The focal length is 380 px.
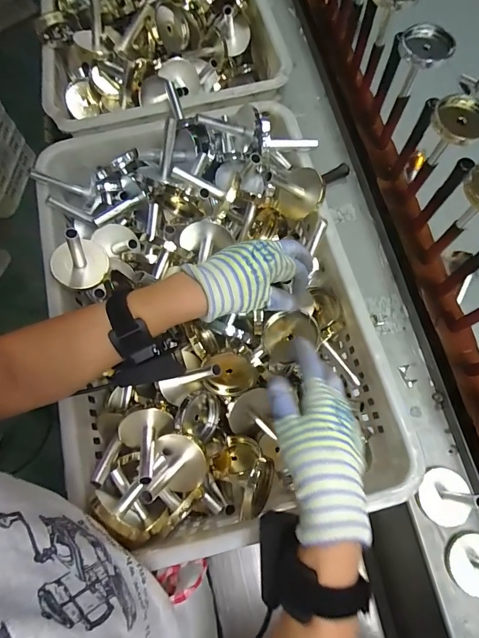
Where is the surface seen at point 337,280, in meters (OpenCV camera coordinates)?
(0.118, -0.046, 0.459)

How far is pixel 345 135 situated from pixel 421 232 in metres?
0.223

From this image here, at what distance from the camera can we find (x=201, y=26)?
0.630 m

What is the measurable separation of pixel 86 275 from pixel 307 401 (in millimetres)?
302

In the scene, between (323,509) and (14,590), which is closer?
(14,590)

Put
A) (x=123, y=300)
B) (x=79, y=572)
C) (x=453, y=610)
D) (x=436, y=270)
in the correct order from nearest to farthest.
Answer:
(x=79, y=572) < (x=123, y=300) < (x=453, y=610) < (x=436, y=270)

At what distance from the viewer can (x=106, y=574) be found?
253 mm

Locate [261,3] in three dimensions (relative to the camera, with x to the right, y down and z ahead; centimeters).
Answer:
(3.7, -53.2, 64.2)

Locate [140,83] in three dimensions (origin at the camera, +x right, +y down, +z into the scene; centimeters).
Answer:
(-15.0, -35.9, 57.9)

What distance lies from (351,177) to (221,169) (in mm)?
245

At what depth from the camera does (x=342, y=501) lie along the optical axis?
28.5 centimetres

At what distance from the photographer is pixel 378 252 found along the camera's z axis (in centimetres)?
58.5

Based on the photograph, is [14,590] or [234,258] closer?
[14,590]

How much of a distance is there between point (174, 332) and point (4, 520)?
0.282 m

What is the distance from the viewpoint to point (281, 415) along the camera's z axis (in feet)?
1.122

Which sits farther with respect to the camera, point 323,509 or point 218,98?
point 218,98

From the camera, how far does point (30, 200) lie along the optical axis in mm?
1666

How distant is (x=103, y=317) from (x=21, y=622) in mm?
244

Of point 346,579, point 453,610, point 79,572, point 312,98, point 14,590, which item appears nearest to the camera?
point 14,590

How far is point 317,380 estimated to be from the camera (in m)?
0.350

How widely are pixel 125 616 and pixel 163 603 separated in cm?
8.0

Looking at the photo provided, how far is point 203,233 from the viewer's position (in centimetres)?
45.9

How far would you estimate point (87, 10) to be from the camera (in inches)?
24.13
